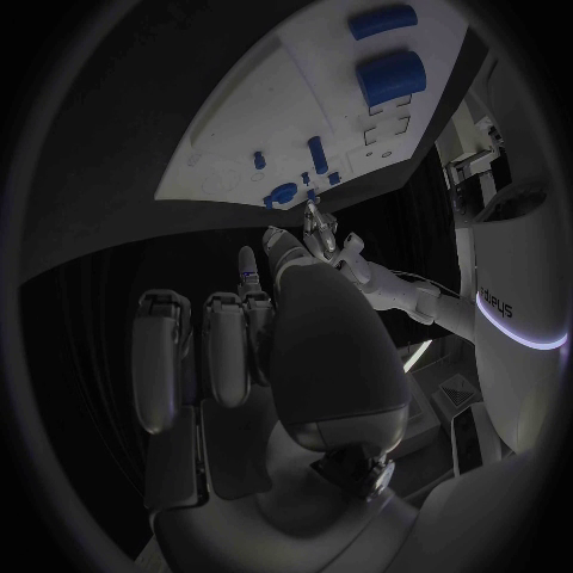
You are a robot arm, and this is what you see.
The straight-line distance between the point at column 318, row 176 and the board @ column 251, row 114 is 9 inches.
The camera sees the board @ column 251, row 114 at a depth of 4 inches.
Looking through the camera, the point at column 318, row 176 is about 12 inches away.
